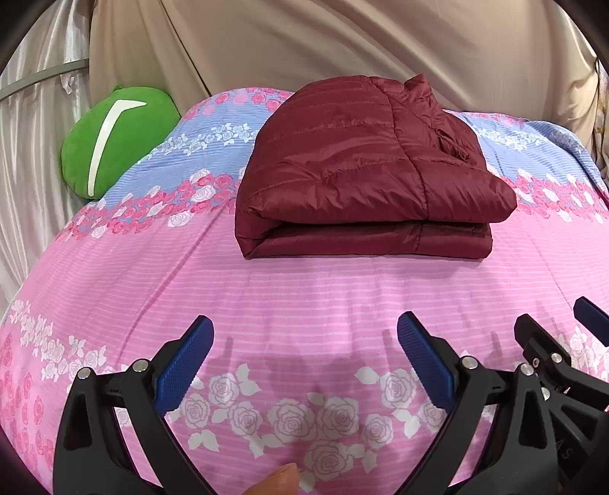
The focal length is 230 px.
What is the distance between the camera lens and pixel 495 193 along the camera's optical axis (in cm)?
12.9

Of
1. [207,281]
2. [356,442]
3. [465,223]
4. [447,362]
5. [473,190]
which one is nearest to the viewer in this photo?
[447,362]

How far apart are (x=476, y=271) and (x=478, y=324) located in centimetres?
5.4

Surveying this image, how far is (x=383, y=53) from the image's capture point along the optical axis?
1.161 feet

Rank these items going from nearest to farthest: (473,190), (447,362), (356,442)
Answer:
(447,362) → (356,442) → (473,190)

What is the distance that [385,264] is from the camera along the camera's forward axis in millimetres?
181

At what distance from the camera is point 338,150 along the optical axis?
174mm

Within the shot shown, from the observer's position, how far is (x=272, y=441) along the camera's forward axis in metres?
0.094

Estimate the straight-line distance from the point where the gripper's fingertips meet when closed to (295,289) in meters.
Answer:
0.044

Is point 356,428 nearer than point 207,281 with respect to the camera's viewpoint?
Yes

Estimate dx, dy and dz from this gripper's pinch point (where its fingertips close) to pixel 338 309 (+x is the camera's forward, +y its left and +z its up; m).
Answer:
(0.026, -0.024, -0.007)

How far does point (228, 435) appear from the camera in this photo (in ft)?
0.316

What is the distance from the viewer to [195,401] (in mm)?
112

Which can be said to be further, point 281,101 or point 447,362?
point 281,101

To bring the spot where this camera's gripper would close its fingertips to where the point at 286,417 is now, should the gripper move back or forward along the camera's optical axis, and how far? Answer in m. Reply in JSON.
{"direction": "back", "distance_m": 0.025}

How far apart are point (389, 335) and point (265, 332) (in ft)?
0.268

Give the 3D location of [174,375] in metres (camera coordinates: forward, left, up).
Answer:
(0.068, 0.048, -0.047)

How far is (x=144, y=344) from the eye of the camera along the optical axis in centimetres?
14.0

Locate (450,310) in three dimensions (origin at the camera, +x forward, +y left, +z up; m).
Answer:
(0.140, -0.105, -0.045)

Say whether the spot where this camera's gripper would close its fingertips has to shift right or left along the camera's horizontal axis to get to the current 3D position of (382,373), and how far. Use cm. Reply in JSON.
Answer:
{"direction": "right", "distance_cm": 4.6}

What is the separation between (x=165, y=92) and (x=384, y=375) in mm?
746

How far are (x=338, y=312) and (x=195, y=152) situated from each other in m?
0.418

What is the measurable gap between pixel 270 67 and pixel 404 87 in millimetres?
340

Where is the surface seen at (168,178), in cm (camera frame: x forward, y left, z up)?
(36.8, 25.1, 13.0)

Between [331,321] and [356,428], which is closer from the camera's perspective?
[356,428]

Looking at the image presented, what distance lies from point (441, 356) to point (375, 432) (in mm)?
63

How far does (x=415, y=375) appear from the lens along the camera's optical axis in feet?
0.369
